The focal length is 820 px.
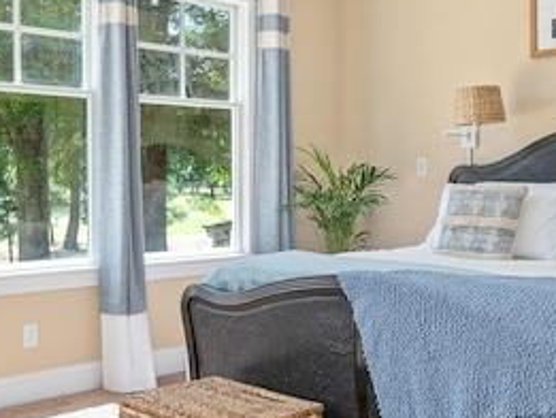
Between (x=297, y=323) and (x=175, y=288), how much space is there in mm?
1998

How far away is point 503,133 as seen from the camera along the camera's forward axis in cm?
478

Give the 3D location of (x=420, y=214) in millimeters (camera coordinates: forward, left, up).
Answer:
(5255, -921, -33)

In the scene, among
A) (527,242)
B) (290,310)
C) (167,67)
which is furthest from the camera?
(167,67)

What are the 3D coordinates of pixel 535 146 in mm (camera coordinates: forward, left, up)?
(4499, -1431, 349)

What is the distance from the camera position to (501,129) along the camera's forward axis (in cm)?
478

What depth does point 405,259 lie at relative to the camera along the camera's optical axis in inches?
148

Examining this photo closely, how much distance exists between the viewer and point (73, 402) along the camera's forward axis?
14.0 feet

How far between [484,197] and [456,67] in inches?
49.0

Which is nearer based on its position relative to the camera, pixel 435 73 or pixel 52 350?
pixel 52 350

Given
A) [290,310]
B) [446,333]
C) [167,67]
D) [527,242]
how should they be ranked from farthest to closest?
1. [167,67]
2. [527,242]
3. [290,310]
4. [446,333]

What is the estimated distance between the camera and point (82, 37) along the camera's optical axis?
4535mm

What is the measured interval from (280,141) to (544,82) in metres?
1.64

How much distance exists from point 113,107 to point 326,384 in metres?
2.14

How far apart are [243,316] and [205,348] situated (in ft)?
1.14

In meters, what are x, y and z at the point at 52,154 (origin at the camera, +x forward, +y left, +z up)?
(4.48, 1.21, 0.29)

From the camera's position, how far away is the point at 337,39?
5.74m

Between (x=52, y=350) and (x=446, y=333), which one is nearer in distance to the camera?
(x=446, y=333)

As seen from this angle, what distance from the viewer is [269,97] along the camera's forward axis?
5.19 m

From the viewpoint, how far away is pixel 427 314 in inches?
100

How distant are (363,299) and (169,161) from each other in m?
2.50

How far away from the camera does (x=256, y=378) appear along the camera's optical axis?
10.6 ft

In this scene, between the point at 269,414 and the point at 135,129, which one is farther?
the point at 135,129
